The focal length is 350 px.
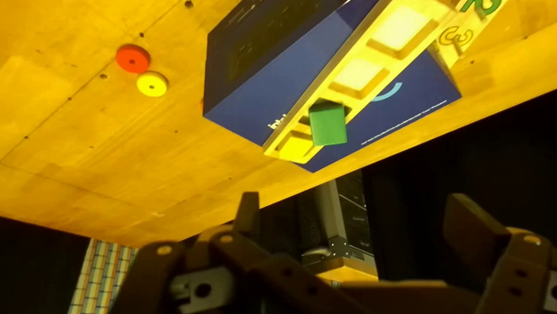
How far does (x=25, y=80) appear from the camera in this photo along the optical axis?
44.6cm

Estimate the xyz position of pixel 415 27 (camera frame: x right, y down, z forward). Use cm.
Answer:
(9.8, -9.2, 24.6)

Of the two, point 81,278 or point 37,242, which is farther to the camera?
point 81,278

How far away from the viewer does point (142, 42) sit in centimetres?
40.8

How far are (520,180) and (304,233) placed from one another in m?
0.669

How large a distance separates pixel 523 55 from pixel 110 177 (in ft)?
2.280

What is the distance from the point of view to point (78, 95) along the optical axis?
474 mm

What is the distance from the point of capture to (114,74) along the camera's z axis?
447 mm

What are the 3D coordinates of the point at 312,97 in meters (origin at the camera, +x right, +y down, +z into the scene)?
(0.030, -0.053, 0.306)

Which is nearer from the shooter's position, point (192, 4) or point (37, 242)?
point (192, 4)

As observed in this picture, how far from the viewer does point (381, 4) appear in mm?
232

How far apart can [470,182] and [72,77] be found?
65.1cm

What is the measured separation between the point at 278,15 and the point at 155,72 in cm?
21.2

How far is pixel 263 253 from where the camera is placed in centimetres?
10.6

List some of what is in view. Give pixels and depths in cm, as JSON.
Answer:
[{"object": "green block", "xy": [328, 124], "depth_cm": 31.5}, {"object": "board", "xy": [357, 76], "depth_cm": 29.5}]

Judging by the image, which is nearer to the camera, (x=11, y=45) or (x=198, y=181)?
(x=11, y=45)

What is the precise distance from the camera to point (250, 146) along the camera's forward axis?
0.600m

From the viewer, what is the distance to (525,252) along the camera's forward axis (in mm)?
104
